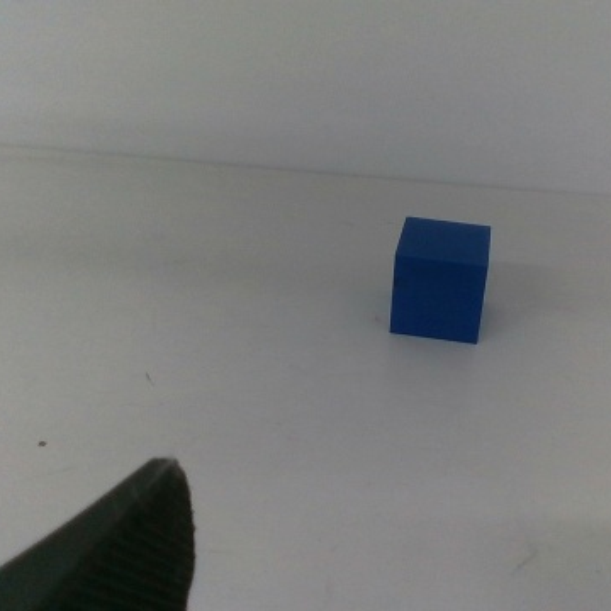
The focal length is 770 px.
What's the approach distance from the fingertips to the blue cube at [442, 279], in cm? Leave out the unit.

29.9

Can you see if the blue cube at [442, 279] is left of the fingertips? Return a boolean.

False

